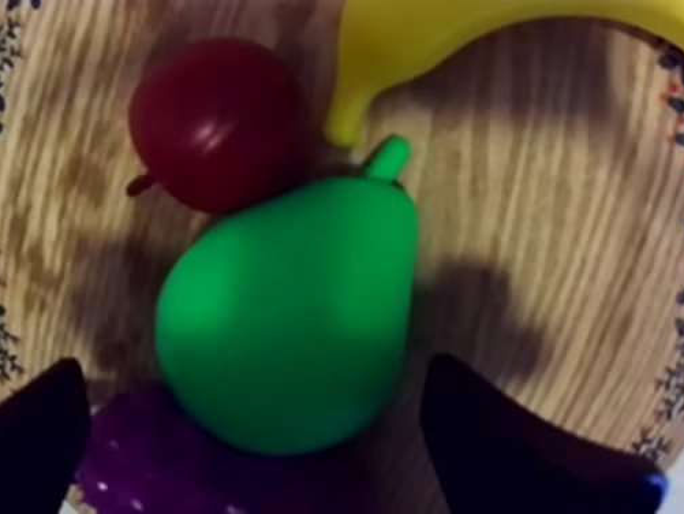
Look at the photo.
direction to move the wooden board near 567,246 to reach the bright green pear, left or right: left
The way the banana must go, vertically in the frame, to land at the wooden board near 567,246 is down.
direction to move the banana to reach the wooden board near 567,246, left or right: right
